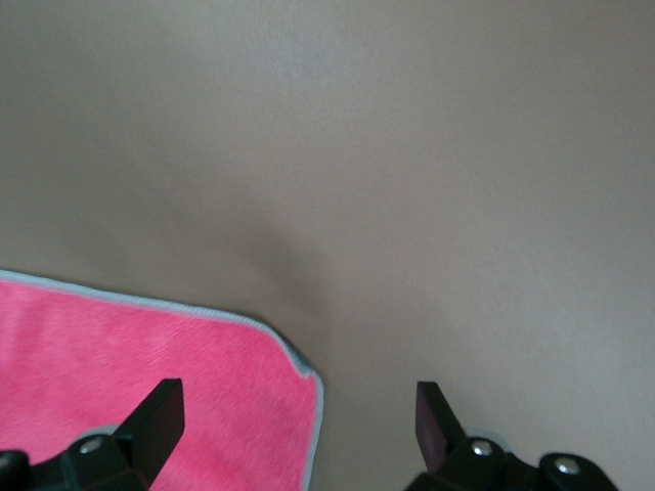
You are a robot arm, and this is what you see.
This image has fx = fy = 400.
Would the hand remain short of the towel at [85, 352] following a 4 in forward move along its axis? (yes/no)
no
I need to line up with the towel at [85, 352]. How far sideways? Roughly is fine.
left by 5 in
